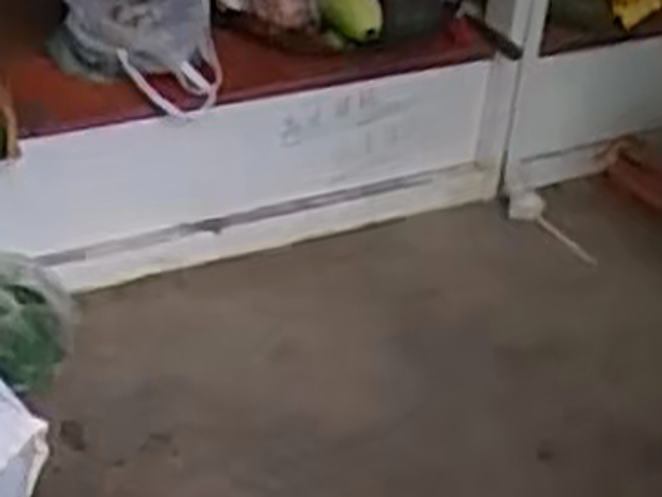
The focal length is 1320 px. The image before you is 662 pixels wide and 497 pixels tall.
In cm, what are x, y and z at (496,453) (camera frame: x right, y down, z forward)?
(22.1, 27.5, 174.5)

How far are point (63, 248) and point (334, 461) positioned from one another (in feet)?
1.685

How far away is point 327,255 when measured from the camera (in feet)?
6.609

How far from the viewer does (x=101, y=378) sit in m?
1.732

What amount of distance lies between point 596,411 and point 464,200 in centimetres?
44.6

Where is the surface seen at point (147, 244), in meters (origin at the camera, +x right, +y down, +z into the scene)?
(-0.266, -0.005, 1.935)

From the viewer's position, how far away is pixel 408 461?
1.645 meters

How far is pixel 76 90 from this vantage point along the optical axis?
183.2 cm

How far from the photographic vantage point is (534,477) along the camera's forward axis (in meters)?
1.738

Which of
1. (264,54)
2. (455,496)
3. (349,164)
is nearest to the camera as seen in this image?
(455,496)

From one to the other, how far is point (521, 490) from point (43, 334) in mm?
653

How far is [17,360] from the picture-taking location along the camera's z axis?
1.681m

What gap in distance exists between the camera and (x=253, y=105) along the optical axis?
6.151ft

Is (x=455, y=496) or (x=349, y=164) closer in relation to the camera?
(x=455, y=496)

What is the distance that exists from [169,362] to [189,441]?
5.68 inches

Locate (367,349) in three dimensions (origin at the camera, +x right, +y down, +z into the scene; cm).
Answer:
(5.1, 13.9, 181.4)

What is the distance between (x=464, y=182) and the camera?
2143mm

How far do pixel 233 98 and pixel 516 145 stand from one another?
0.578 m

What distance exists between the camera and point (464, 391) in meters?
1.819

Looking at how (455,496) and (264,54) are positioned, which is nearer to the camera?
(455,496)

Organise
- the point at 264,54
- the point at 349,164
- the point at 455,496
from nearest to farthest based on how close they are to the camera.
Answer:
the point at 455,496
the point at 264,54
the point at 349,164

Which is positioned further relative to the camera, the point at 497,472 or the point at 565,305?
the point at 565,305

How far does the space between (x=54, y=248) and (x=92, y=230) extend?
6.3 cm
